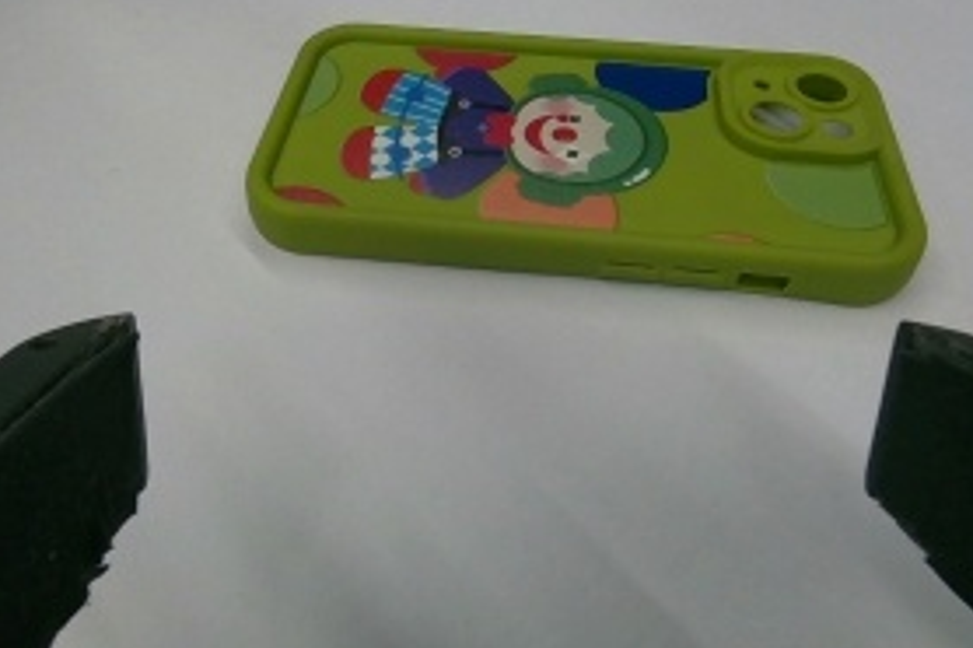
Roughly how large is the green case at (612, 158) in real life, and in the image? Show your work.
True span: about 15.0 cm
Endpoints: (268, 126), (912, 187)
Span in the image = sqrt((912 - 268)^2 + (187 - 126)^2) = 647 px
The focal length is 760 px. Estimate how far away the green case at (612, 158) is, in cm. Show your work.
Depth = focal length * true span / span in the image = 760 * 15.0 / 647 = 17.6 cm
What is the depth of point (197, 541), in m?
0.138
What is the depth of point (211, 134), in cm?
20.9
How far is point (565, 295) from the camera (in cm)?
16.9
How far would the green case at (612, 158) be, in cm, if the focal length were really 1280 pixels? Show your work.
Depth = focal length * true span / span in the image = 1280 * 15.0 / 647 = 29.7 cm
